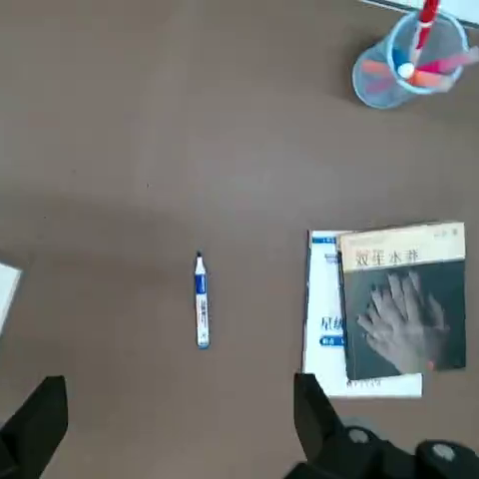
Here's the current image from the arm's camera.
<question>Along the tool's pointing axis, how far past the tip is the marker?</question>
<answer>about 0.375 m</answer>
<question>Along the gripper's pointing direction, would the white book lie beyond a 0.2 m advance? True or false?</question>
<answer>true</answer>
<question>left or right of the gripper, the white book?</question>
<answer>right</answer>
